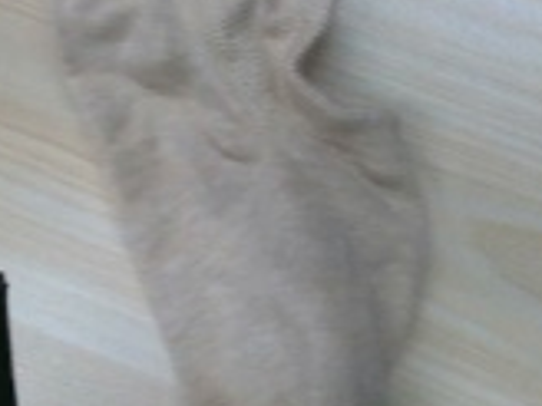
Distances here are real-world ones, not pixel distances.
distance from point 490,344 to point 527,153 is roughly 4.8 cm
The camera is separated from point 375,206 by 18.0 cm.
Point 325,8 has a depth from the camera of 16.8 cm.
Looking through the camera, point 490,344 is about 18.1 cm away.
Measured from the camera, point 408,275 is 18.1 cm away.
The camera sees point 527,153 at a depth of 18.1 cm.
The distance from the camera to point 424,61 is 18.3 cm.
